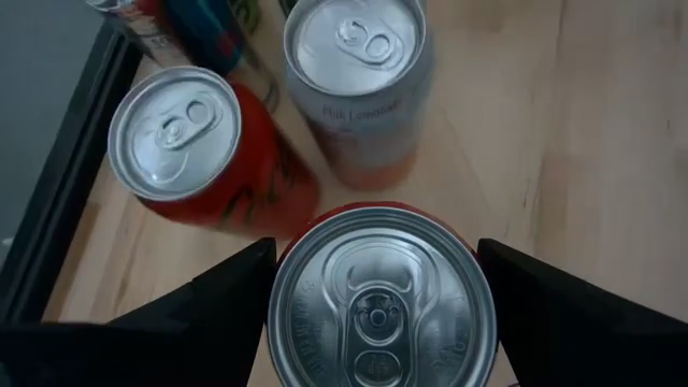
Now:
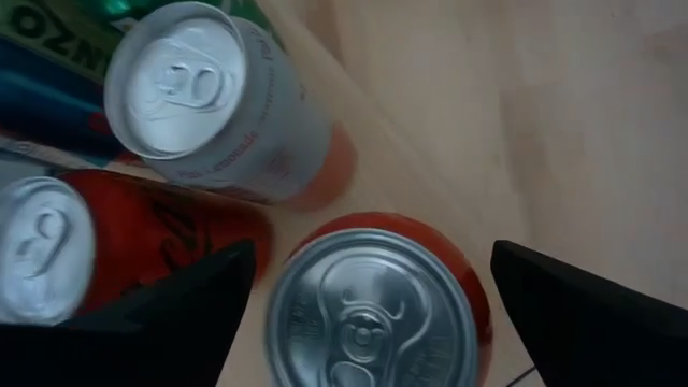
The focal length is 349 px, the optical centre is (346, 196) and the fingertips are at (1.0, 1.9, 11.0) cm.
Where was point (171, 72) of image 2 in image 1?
[351, 27]
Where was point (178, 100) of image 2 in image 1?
[350, 50]
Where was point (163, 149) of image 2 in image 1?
[313, 81]
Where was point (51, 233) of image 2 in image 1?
[195, 119]
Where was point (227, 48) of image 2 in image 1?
[404, 29]
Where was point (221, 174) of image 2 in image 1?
[354, 124]
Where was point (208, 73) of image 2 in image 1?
[382, 39]
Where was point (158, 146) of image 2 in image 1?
[309, 76]
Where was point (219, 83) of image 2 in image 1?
[392, 51]
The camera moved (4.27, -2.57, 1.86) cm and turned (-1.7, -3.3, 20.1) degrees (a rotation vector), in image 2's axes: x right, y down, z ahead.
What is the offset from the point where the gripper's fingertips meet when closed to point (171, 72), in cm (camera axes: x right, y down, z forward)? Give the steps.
Match in image 1: (351, 27)
Lens distortion: small
With the camera's turn undone = (351, 27) rotated by (1.7, 3.3, -20.1) degrees = (310, 20)
Parallax in x = 310 − 171 = 139 px
Pixels from centre = 310 − 346 = -36 px
Depth = (focal length × move right − pixels from centre × move ahead) ÷ parallax = (349 × 4.27 − (-36) × 1.86) ÷ 139 = (1490.23 − (-66.96)) ÷ 139 = 1557.19 ÷ 139 = 11.2 cm
Right of the camera = (x − centre x) × depth ÷ focal length = (171 − 346) × 11.2 ÷ 349 = -5.6 cm
Down from the camera = (y − centre y) × depth ÷ focal length = (72 − 196) × 11.2 ÷ 349 = -4.0 cm
Offset = (right, down, depth) − fingertips = (-5.6, -4.0, 11.2) − (1.0, 1.9, 11.0) = (-6.6, -5.9, 0.2) cm
Between the fingers? no
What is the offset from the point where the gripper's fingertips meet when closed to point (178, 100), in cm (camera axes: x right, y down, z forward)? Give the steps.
Match in image 1: (350, 50)
Lens distortion: small
With the camera's turn undone = (350, 50) rotated by (1.7, 3.3, -20.1) degrees = (317, 42)
Parallax in x = 317 − 178 = 139 px
Pixels from centre = 317 − 346 = -29 px
Depth = (focal length × move right − pixels from centre × move ahead) ÷ parallax = (349 × 4.27 − (-29) × 1.86) ÷ 139 = (1490.23 − (-53.94)) ÷ 139 = 1544.17 ÷ 139 = 11.1 cm
Right of the camera = (x − centre x) × depth ÷ focal length = (178 − 346) × 11.1 ÷ 349 = -5.3 cm
Down from the camera = (y − centre y) × depth ÷ focal length = (100 − 196) × 11.1 ÷ 349 = -3.1 cm
Offset = (right, down, depth) − fingertips = (-5.3, -3.1, 11.1) − (1.0, 1.9, 11.0) = (-6.3, -5.0, 0.1) cm
Between the fingers? no
